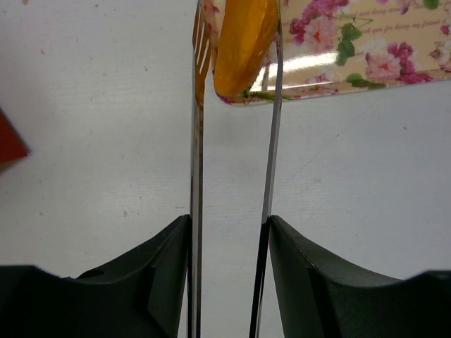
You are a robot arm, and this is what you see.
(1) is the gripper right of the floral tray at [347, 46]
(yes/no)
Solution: no
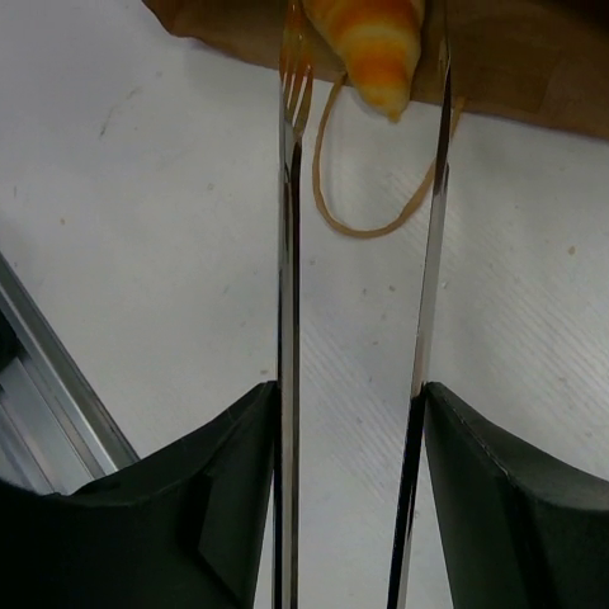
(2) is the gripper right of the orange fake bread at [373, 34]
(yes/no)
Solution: no
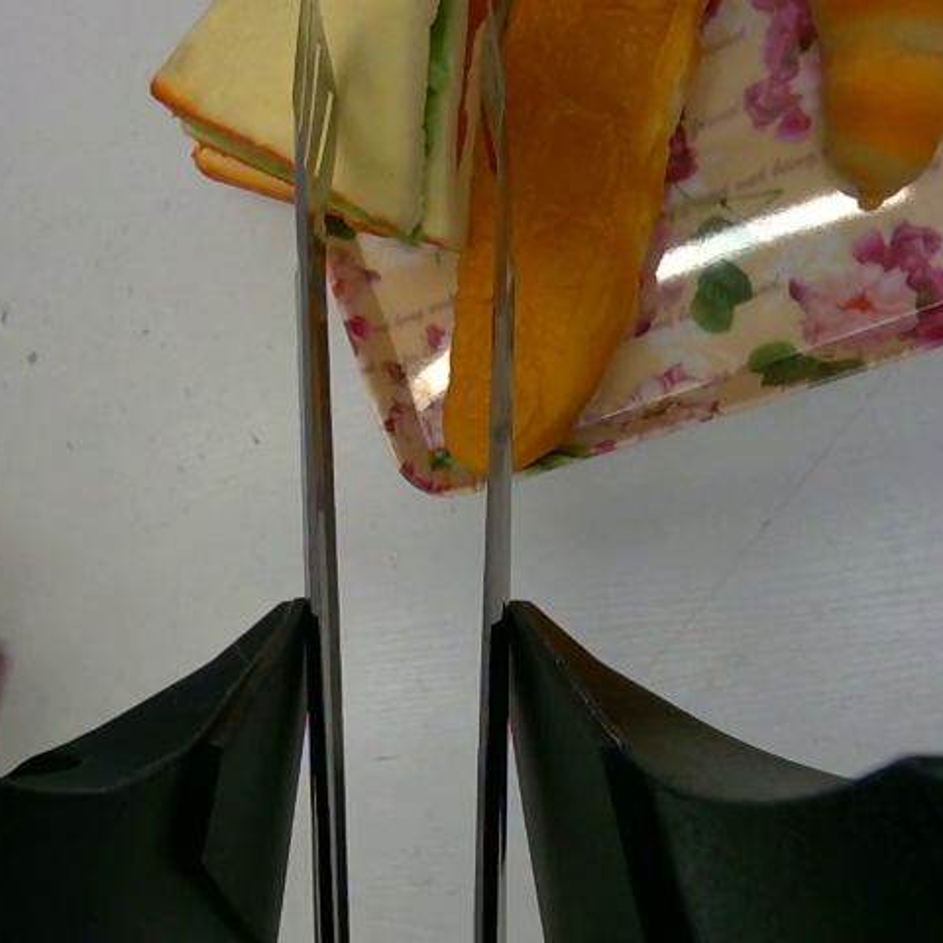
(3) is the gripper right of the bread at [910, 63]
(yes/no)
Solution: no
